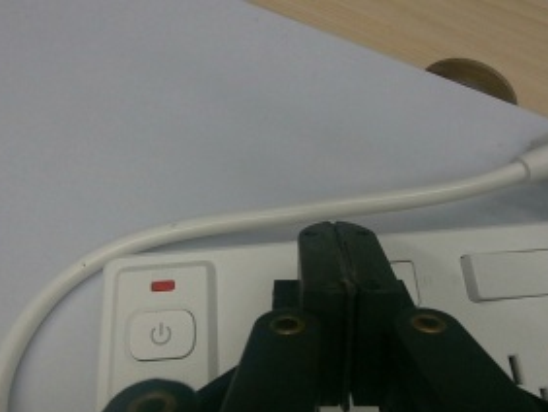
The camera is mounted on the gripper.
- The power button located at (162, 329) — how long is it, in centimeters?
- I'd say 1.8 centimeters.
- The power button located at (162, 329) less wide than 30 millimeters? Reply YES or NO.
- YES.
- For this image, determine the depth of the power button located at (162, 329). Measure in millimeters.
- The camera is 116 millimeters from the power button located at (162, 329).
